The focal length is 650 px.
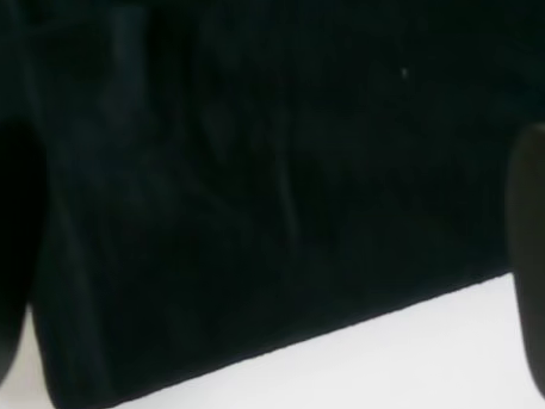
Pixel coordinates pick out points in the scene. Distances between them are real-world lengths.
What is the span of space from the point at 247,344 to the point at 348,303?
1.21 inches

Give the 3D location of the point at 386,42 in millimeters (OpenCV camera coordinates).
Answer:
(33, -46, 184)

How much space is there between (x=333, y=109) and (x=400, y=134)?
2.0cm

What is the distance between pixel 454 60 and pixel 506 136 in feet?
0.085

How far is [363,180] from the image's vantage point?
7.20 inches

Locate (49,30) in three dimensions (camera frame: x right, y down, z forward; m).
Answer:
(-0.066, -0.052, 0.194)

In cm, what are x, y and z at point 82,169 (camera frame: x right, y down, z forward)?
(-5.5, -1.0, 19.0)

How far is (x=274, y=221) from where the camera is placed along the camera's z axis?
0.184 m

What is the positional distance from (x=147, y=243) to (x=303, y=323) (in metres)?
0.050

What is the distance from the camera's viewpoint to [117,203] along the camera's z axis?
0.619 ft

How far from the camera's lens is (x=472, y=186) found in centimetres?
18.0

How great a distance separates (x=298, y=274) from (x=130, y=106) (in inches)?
2.72

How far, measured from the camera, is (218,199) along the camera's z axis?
7.33 inches

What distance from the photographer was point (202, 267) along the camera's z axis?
0.608 feet

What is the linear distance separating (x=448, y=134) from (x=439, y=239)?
3.0cm

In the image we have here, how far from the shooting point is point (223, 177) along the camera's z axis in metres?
0.186

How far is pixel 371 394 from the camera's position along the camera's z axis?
18.0 centimetres

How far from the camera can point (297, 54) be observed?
0.613ft
